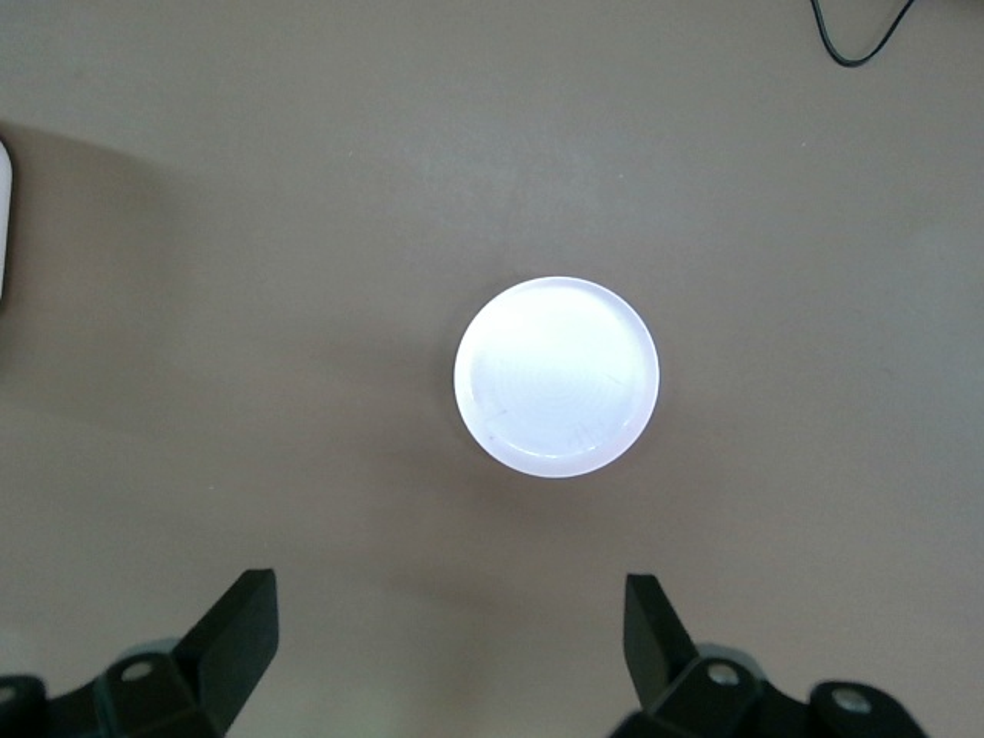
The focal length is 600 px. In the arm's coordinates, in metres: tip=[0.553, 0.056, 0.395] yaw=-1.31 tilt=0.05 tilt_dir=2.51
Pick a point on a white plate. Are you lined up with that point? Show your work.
White plate: at (555, 365)
Going straight down, the gripper lands at: (496, 373)
Gap right in the image ≈ 0.055 m
Gap up in the image ≈ 0.007 m
Image right, in the arm's axes = (cos(yaw), sin(yaw)) = (cos(-1.31), sin(-1.31)) = (0.258, -0.966)
Image up, in the arm's axes = (-sin(yaw), cos(yaw)) = (0.966, 0.258)
Move = gap right × image right + gap up × image up = 0.055 × (0.258, -0.966) + 0.007 × (0.966, 0.258) = (0.021, -0.051) m
New position = tip + move = (0.553, 0.056) + (0.021, -0.051) = (0.574, 0.005) m
Length of the move = √(0.021² + (-0.051)²) = 0.055 m
Lined up (within 0.02 m)? 0.055 ≥ 0.02, so no
